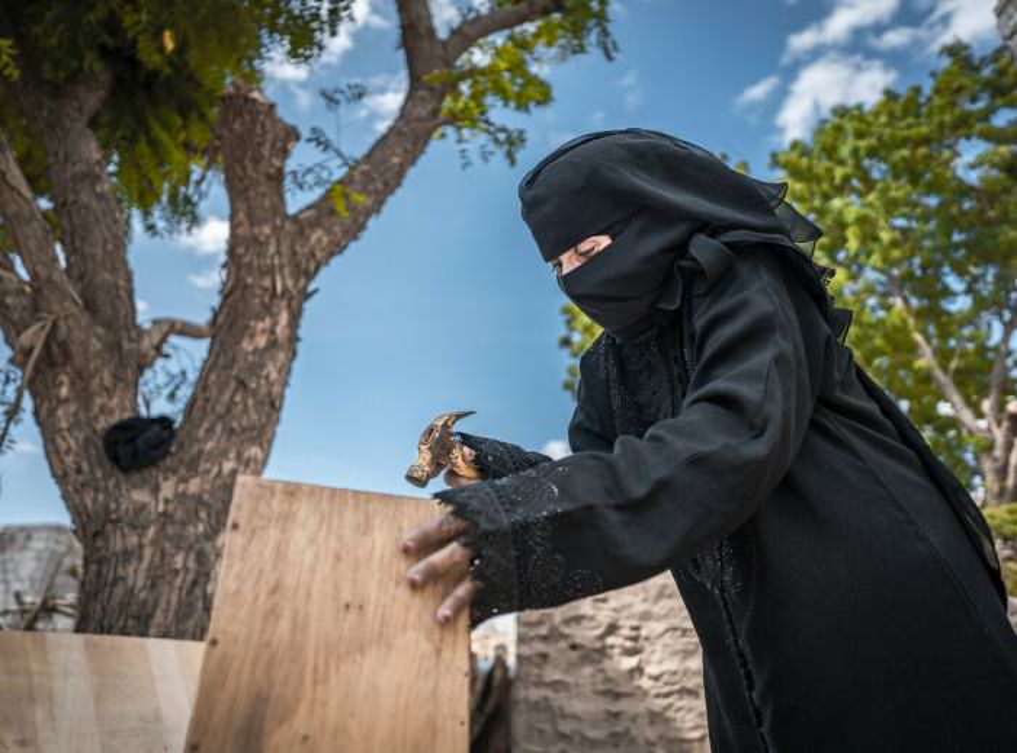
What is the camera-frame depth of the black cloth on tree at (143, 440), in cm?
318.4
